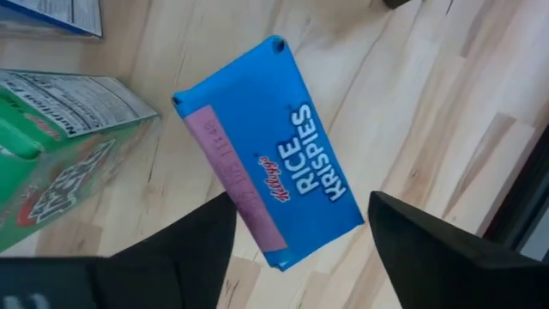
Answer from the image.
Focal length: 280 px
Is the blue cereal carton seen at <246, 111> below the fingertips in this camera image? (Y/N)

N

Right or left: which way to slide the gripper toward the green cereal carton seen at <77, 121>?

left

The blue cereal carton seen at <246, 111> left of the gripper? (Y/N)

Y

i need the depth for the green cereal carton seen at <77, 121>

approx. 11.3 cm

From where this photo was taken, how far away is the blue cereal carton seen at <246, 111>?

approx. 9.2 cm

